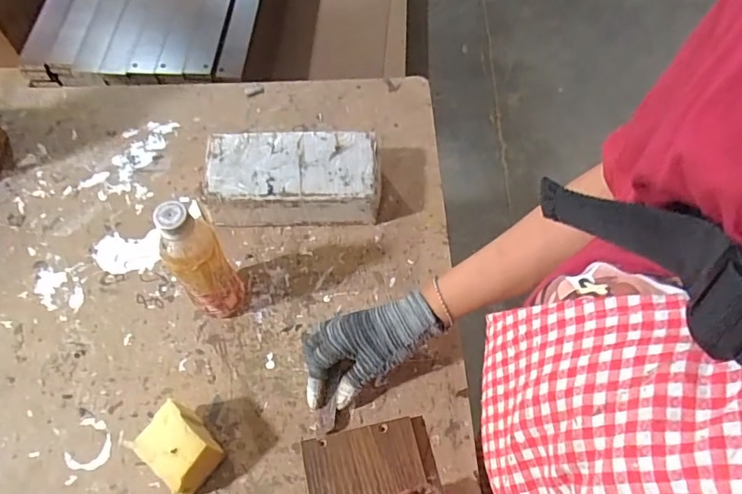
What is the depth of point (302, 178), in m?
0.574
